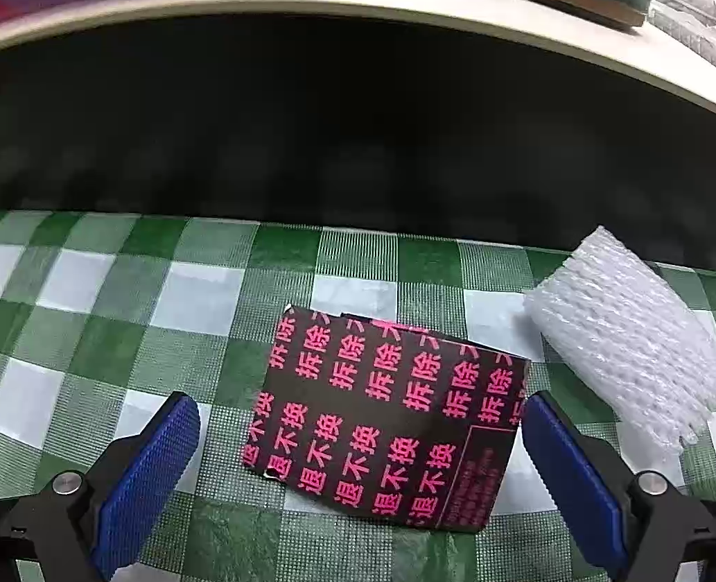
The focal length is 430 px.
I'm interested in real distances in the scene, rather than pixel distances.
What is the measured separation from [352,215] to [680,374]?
5.79 inches

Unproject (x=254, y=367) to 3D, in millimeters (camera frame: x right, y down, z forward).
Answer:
(-35, 26, 141)

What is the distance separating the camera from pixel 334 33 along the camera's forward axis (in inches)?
4.84

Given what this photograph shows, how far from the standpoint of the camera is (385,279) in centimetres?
16.8

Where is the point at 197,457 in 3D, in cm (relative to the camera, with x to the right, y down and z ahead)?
(-5.0, 5.2, 12.0)

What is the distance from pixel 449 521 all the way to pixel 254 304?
101 mm

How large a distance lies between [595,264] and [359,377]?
0.095 meters

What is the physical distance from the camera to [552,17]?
149 millimetres

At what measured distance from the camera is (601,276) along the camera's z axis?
135mm

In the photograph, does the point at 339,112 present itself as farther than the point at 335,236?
No

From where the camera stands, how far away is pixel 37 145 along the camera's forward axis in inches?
5.96

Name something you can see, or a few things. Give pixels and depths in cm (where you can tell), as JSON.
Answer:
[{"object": "green checked tablecloth", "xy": [16, 324], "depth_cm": 13.7}, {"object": "white foam net sleeve", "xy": [629, 352]}, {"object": "higher white-topped counter", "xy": [432, 12], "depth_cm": 11.7}]

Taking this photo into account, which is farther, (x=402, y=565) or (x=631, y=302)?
(x=631, y=302)

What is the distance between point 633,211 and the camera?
0.556 ft

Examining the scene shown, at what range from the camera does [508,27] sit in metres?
0.118

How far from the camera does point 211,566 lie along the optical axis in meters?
0.099

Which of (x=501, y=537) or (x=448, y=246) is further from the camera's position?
(x=448, y=246)

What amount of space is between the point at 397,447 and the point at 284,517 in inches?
1.63
